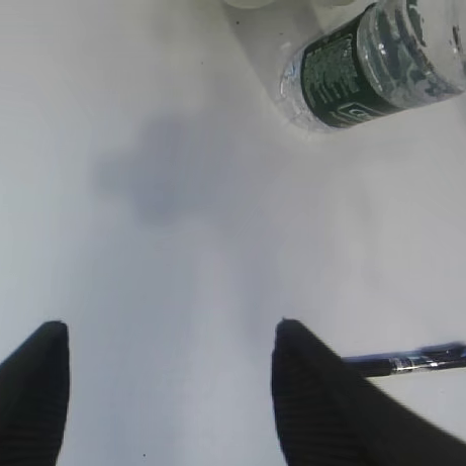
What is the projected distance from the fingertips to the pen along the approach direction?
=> Around 0.215 meters
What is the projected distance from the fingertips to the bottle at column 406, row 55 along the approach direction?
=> Around 0.154 meters
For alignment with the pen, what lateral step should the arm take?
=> Right: 0.211 meters
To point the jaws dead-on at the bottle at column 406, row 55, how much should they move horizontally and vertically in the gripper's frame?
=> Right: 0.114 meters and up: 0.063 meters
